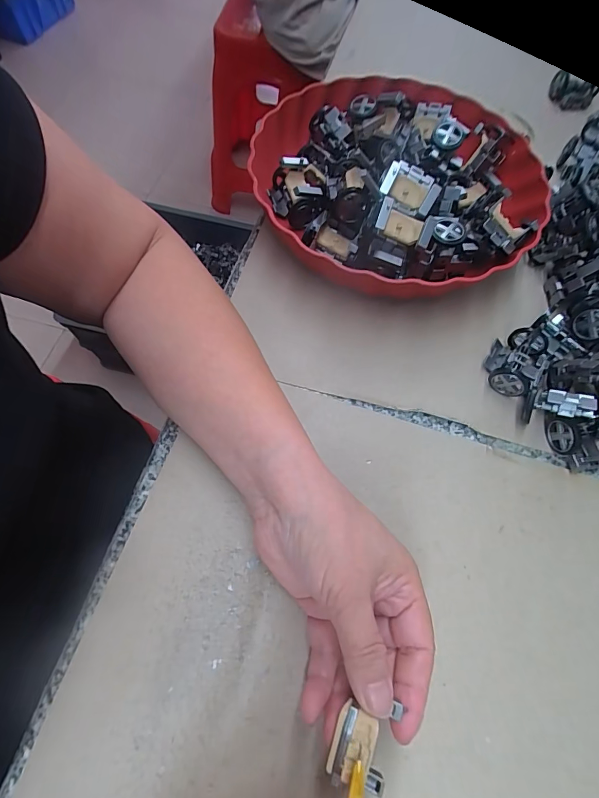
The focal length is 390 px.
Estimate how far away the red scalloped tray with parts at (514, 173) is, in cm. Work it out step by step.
Edge pixels: (252, 190), (551, 192)
Actual size ≈ 26.2 cm
Apparent size = √((551 − 252)² + (192 − 190)²) = 299 px
Depth = focal length × actual size / apparent size = 390 × 26.2 / 299 = 34.2 cm
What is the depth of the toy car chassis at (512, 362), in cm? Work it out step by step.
Edge pixels: (518, 328), (518, 398)
Actual size ≈ 5.3 cm
Apparent size = 398 − 328 = 70 px
Depth = focal length × actual size / apparent size = 390 × 5.3 / 70 = 29.5 cm
